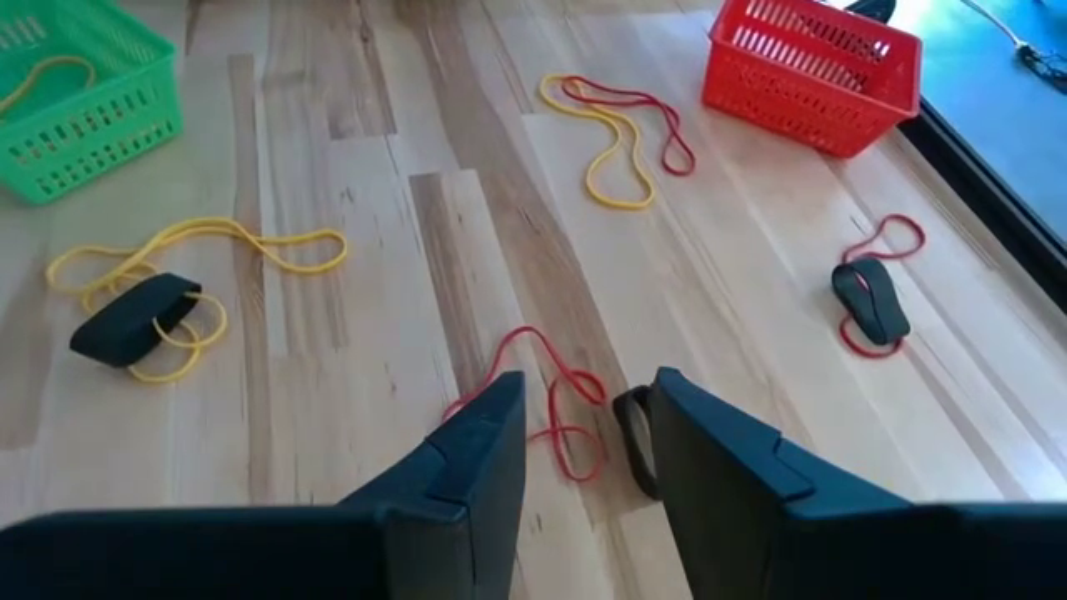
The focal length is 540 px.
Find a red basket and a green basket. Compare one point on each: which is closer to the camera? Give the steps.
Red basket: at (851, 57), depth ≈ 44.9 cm
Green basket: at (75, 130), depth ≈ 27.7 cm
Depths: 27.7 < 44.9
Closer to the camera: green basket
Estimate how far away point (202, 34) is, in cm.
38.9
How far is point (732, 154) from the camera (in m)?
0.403
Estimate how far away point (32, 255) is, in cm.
27.8
